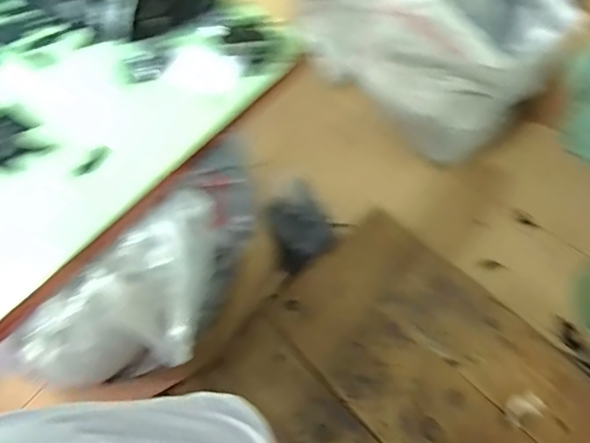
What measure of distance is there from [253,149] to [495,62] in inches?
32.13

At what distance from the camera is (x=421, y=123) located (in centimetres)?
178.0

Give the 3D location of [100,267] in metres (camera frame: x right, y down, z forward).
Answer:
(-0.359, 0.085, 0.931)

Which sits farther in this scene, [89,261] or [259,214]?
[259,214]

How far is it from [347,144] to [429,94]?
335mm

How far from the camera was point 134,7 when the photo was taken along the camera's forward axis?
1.127 metres

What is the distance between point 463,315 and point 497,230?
0.429 m

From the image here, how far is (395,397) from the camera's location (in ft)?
4.393

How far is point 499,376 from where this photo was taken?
133.8cm

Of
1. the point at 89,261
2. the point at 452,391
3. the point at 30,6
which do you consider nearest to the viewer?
the point at 89,261

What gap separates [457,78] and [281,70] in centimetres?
77.0

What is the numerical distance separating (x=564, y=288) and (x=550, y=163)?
0.405 m

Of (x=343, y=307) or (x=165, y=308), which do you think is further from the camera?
(x=343, y=307)

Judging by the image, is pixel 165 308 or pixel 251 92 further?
pixel 251 92

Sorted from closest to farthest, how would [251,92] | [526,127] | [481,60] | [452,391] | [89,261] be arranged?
[89,261] < [251,92] < [452,391] < [481,60] < [526,127]

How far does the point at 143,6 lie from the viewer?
1236 mm

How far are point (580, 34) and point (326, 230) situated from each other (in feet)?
3.216

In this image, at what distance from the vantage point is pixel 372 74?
1.824 metres

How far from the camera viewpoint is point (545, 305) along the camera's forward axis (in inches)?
60.33

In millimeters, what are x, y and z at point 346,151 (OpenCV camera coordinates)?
(187, -255, 1829)

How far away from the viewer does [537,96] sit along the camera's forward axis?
1.629m

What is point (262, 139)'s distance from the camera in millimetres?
1745

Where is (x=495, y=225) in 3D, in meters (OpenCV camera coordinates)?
(0.678, 0.013, 1.693)
